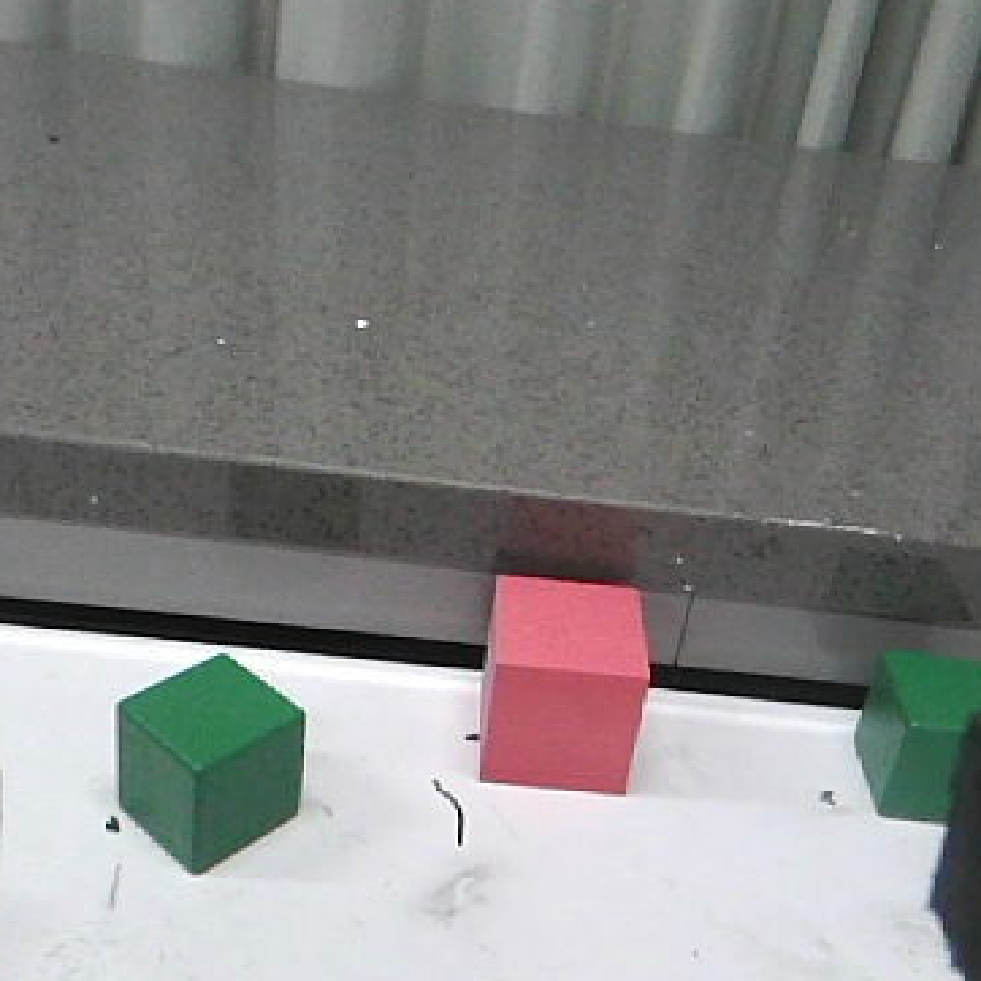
Q: After turning this image a quarter turn clockwise, is the pink cube @ (x=565, y=668) below or above the green cube @ (x=210, y=741)?
(A) above (B) below
A: B
Q: For someone opposite the camera, to bring the pink cube @ (x=565, y=668) closer to the green cube @ (x=210, y=741), should I say move it to your left or right?
(A) right (B) left
A: A
